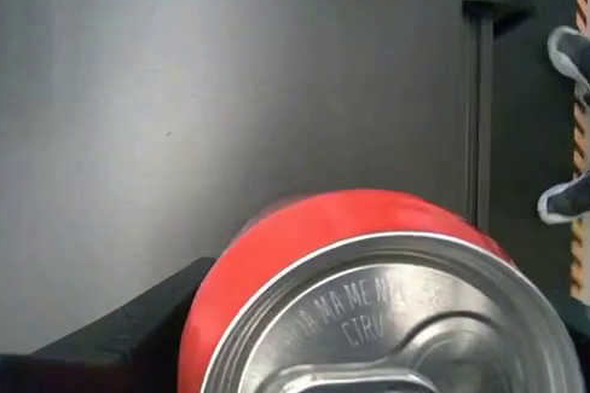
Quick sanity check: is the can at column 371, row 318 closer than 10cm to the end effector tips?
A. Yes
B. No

A.

